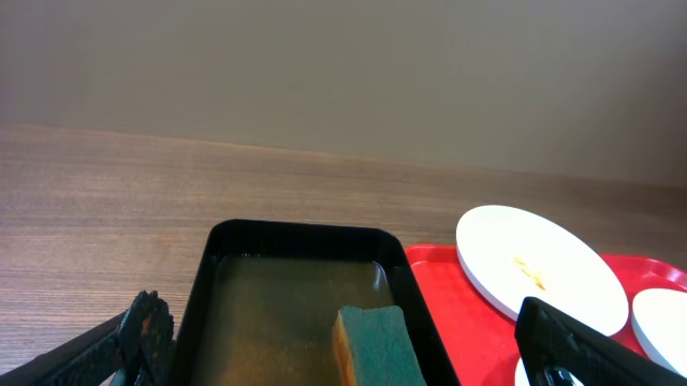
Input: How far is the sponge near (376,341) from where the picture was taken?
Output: 258 millimeters
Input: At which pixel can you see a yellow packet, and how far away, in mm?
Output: can't see any yellow packet
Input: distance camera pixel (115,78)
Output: 498 millimeters
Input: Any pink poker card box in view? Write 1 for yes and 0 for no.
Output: 0
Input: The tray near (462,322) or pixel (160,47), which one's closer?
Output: the tray near (462,322)
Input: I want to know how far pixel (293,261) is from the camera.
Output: 359 millimeters
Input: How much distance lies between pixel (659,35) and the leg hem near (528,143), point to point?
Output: leg hem not visible
